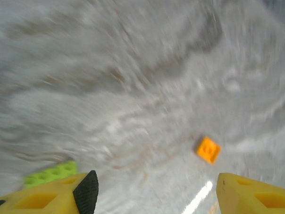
Query: In the photo, does the green brick at (x=50, y=173) appear to the left of the hand? Write 1 for yes and 0 for no.
Result: 1
Query: In the photo, does the orange brick at (x=208, y=148) appear to the left of the hand? Write 1 for yes and 0 for no.
Result: 0
Query: Along the line the hand is pointing, how far ahead of the fingertips does the green brick at (x=50, y=173) lie?
Result: 11.4 centimeters
Query: In this picture, how far from the camera is the orange brick at (x=208, y=148)?
Result: 30.2 centimeters
